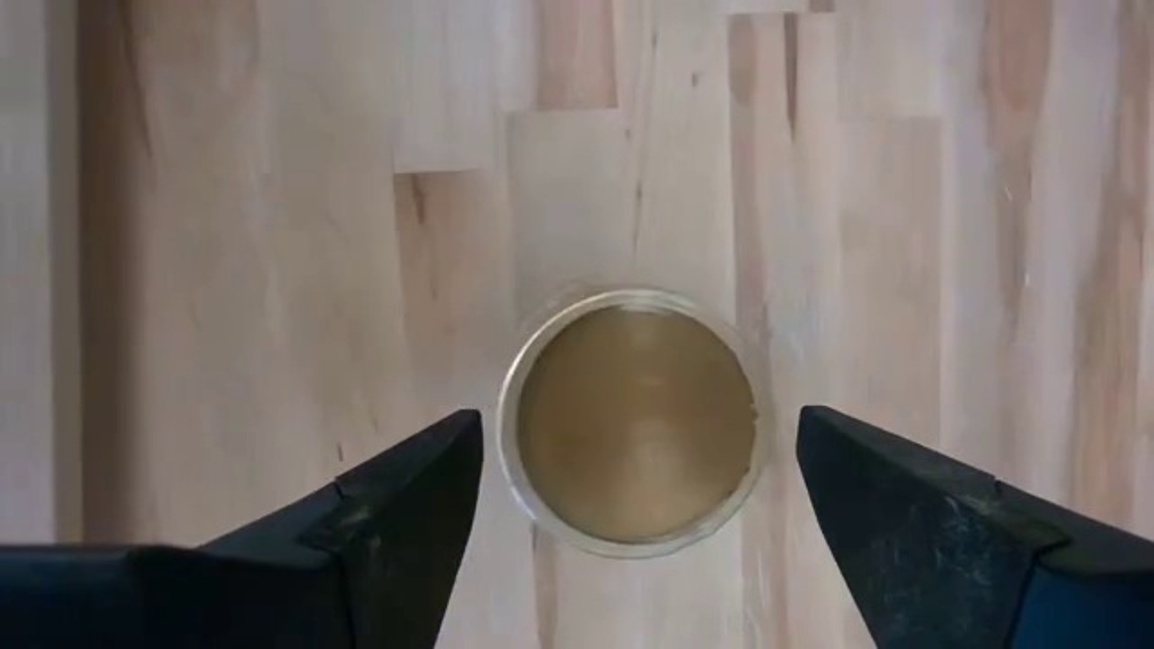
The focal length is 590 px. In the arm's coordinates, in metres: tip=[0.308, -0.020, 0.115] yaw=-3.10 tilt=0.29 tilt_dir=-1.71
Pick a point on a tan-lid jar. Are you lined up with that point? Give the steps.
Tan-lid jar: at (630, 420)
Going straight down, the gripper lands at: (627, 417)
Error right in the picture ≈ 0.001 m
Error up in the picture ≈ -0.001 m
Picture right, in the arm's axes = (cos(yaw), sin(yaw)) = (cos(-3.10), sin(-3.10)) = (-0.999, -0.042)
Picture up, in the arm's axes = (-sin(yaw), cos(yaw)) = (0.042, -0.999)
Move = error right × picture right + error up × picture up = 0.001 × (-0.999, -0.042) + (-0.001) × (0.042, -0.999) = (-0.001, 0.001) m
New position = tip + move = (0.308, -0.020) + (-0.001, 0.001) = (0.307, -0.019) m
Distance to move = √((-0.001)² + 0.001²) = 0.001 m
Lined up (within 0.02 m)? 0.001 < 0.02, so yes
